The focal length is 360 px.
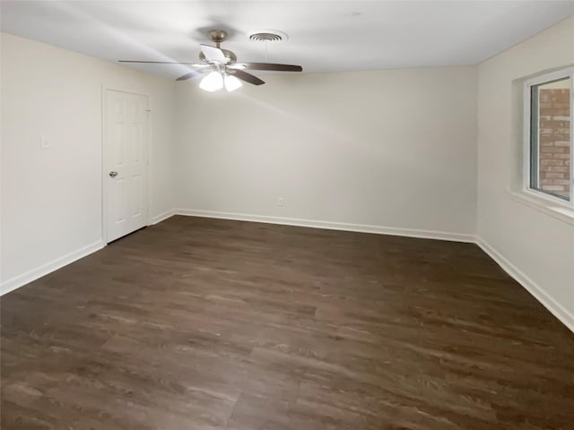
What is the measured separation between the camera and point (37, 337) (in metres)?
2.46

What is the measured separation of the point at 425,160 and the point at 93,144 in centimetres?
419

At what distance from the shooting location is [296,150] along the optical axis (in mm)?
5355

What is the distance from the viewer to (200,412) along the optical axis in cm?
182

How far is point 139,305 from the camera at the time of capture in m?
2.95

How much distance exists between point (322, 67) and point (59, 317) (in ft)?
13.1

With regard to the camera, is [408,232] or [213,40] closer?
[213,40]

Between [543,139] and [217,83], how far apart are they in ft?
10.2

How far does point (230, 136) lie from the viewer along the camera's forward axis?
567 centimetres

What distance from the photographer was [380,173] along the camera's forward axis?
503cm

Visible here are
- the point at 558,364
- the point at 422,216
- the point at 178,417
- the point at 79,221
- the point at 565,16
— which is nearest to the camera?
the point at 178,417

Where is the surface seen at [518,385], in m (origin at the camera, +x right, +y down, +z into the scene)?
(1.30, 0.96, 2.00)

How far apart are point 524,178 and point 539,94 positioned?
32.2 inches

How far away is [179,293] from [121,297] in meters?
0.48

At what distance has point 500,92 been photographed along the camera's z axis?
3.85 meters

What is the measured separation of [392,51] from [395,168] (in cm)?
167

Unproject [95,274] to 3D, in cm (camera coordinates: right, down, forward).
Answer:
(-192, 60, 358)

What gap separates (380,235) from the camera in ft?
16.7

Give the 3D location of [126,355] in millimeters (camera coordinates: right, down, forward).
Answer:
(-1022, 896, 2273)

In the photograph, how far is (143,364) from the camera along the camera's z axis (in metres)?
2.19

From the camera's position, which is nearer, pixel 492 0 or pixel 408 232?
pixel 492 0

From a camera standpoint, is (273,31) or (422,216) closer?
(273,31)

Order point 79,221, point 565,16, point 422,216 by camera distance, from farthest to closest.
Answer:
point 422,216 > point 79,221 > point 565,16
